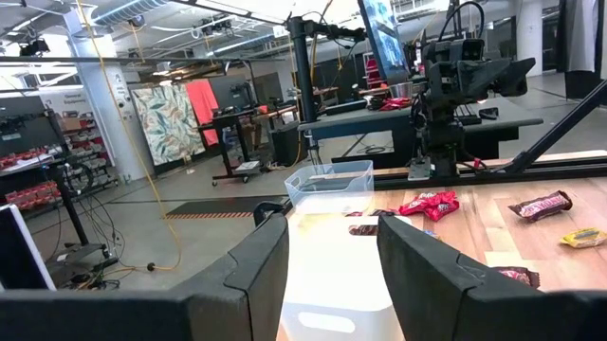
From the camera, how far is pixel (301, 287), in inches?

Relative to the camera, pixel (301, 287) sits at a depth of 15.7 in.

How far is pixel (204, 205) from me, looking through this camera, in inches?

Pixel (204, 205) appears at a camera distance of 148.1 in.

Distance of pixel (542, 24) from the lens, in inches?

The estimated depth of pixel (542, 24) from the camera is 197.7 in.

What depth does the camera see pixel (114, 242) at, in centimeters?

From the lens, pixel (114, 242) is about 309.0 cm away.

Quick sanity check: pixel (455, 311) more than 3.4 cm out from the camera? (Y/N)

Y

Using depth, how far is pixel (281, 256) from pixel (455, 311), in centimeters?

A straight line from pixel (281, 256) to pixel (455, 311) would be 4.6 cm long.

